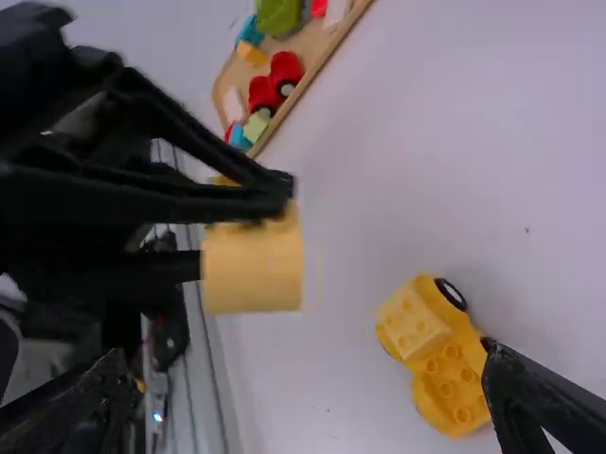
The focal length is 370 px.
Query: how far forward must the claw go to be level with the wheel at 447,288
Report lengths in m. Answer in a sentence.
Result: The approach-axis offset between the TCP and the wheel at 447,288 is 0.139 meters.
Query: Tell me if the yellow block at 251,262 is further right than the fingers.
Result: No
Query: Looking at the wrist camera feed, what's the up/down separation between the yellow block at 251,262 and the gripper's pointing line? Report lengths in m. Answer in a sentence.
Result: In the wrist view, the vertical jog that puts the tool tip in line with the yellow block at 251,262 is 0.012 meters up.
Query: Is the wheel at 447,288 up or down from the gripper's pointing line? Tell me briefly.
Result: Go down.
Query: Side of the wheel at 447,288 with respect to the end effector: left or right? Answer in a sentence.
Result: Compared with the jaws, the wheel at 447,288 is off to the right.
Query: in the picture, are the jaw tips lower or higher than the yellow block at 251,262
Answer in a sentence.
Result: In the picture, the jaw tips appear lower than the yellow block at 251,262.
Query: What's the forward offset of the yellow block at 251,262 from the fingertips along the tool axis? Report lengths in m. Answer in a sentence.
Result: The fingertips would draw even with the yellow block at 251,262 after a forward move of 0.032 meters.
